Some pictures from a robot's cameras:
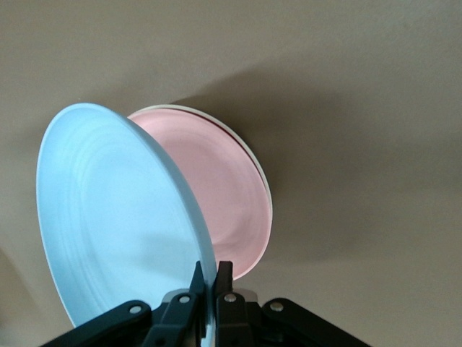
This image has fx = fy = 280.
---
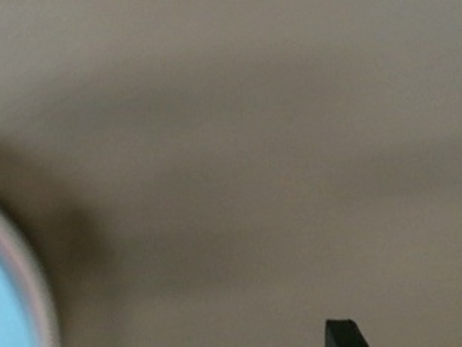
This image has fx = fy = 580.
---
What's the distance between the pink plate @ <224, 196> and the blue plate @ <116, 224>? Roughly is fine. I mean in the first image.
10 cm
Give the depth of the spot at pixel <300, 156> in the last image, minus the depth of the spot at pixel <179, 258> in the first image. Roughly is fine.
11 cm
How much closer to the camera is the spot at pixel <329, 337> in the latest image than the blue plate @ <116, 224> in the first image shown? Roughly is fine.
6 cm
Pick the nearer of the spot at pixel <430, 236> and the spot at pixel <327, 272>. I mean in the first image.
The spot at pixel <430, 236>
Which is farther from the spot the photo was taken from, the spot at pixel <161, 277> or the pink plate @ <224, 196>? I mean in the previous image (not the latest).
The pink plate @ <224, 196>
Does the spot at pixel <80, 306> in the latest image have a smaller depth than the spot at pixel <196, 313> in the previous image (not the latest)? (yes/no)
No
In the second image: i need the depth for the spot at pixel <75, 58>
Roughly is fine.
29 cm
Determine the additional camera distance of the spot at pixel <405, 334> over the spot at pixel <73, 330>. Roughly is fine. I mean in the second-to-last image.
18 cm
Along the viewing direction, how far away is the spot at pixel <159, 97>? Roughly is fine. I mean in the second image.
29 cm
